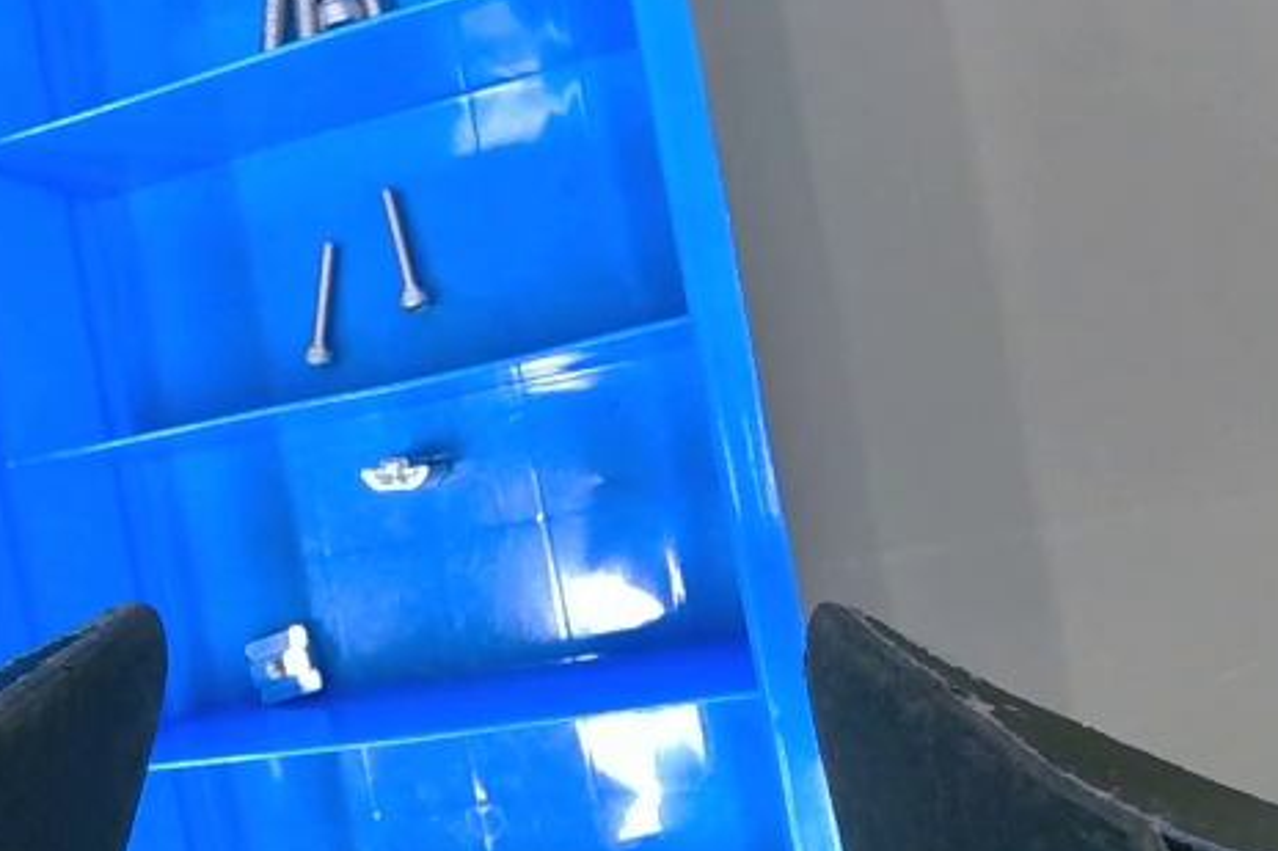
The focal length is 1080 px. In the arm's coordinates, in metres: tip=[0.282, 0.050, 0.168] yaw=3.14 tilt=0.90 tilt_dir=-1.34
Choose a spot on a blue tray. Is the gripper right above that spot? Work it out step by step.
Blue tray: pixel (717, 359)
Spot straight below the gripper: (641, 551)
Error right in the image: about 0.027 m
Error up in the image: about 0.043 m
Image right, in the arm's axes = (cos(yaw), sin(yaw)) = (cos(3.14), sin(3.14)) = (-1.000, 0.002)
Image up, in the arm's axes = (-sin(yaw), cos(yaw)) = (-0.002, -1.000)
Move = error right * image right + error up * image up = 0.027 * (-1.000, 0.002) + 0.043 * (-0.002, -1.000) = (-0.027, -0.043) m
New position = tip + move = (0.282, 0.050) + (-0.027, -0.043) = (0.255, 0.007) m
Length of the move = sqrt((-0.027)^2 + (-0.043)^2) = 0.051 m
Lined up (within 0.02 m)? 0.051 >= 0.02, so no
